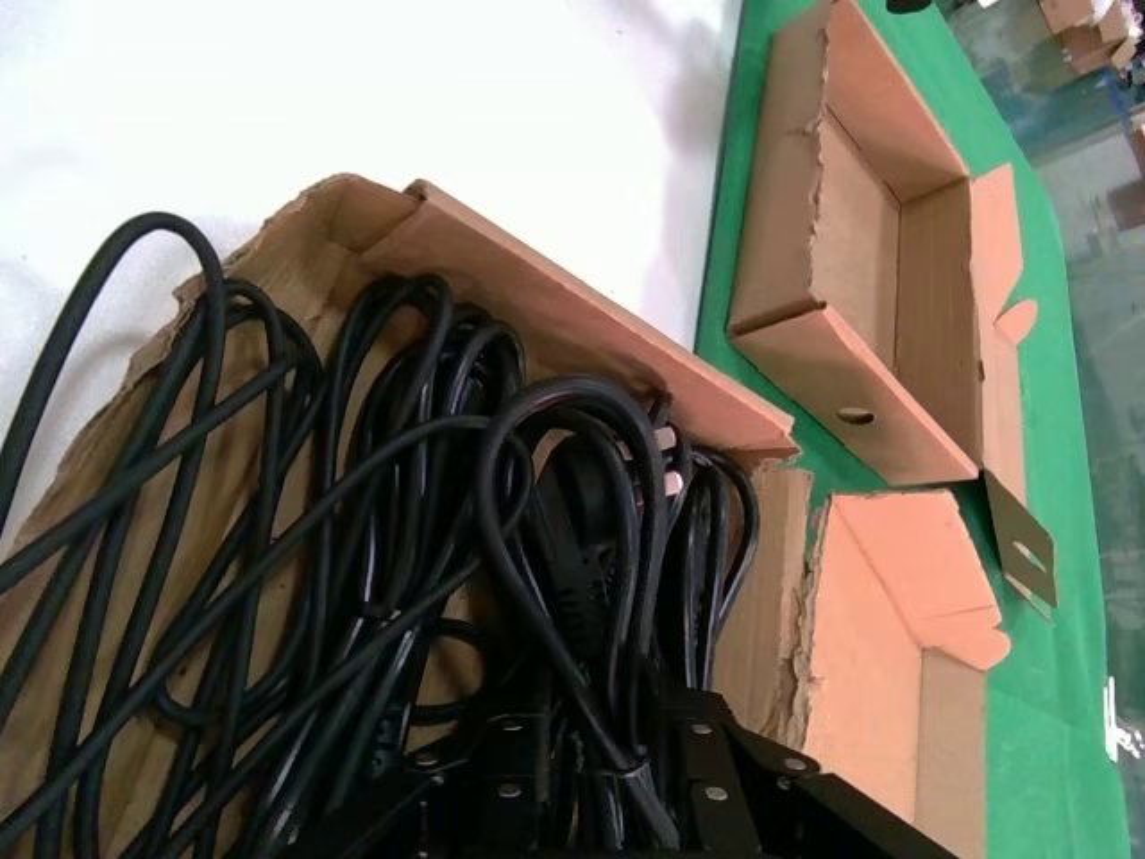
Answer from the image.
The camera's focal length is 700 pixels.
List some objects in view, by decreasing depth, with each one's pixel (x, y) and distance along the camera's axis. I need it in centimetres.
1. brown cardboard box: [875, 276], 48.4 cm
2. brown cardboard box: [868, 652], 33.2 cm
3. brown cardboard box: [321, 249], 21.2 cm

